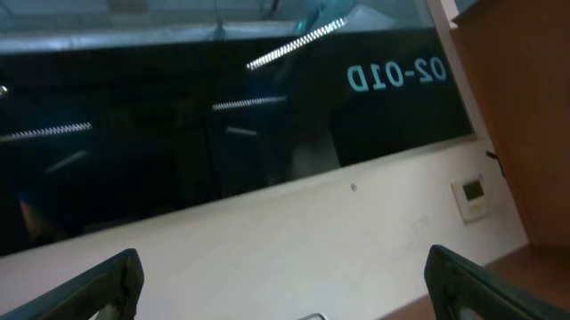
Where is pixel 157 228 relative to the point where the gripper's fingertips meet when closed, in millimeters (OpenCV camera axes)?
(-276, 110, 521)

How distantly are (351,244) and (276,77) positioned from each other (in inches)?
19.11

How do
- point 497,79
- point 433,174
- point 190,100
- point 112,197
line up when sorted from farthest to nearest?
point 497,79 → point 433,174 → point 190,100 → point 112,197

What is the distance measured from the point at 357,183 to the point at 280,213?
0.231 metres

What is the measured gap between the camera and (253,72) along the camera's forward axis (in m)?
0.770

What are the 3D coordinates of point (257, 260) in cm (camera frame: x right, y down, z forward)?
(-6.7, 23.2, 66.8)

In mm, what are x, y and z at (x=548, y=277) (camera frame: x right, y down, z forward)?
(648, 290, 710)

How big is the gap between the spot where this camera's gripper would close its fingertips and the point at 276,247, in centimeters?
61.6

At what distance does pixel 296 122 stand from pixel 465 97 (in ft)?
2.207

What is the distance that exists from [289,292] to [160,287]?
0.285 meters

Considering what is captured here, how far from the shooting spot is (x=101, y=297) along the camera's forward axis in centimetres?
7.5

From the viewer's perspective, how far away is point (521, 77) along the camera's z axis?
0.882 metres

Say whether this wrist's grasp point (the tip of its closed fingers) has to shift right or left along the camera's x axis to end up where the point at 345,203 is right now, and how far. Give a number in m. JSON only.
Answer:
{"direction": "right", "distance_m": 0.155}

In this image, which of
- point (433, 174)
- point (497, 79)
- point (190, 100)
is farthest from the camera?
point (497, 79)

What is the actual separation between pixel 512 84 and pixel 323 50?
0.614 meters

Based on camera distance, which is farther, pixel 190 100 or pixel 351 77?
pixel 351 77

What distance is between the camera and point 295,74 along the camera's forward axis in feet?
2.660

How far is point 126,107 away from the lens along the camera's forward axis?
651mm

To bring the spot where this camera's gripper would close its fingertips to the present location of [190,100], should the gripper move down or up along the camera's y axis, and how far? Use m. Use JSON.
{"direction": "up", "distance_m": 0.180}

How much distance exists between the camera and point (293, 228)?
707 mm

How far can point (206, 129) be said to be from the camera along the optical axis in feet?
2.285

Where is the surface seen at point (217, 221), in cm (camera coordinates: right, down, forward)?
(-15.7, 13.9, 65.7)

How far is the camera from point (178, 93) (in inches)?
27.36

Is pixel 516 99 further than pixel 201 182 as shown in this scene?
Yes

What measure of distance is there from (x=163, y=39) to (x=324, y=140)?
0.486m

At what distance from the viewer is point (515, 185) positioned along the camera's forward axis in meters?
0.950

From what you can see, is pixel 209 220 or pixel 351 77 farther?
pixel 351 77
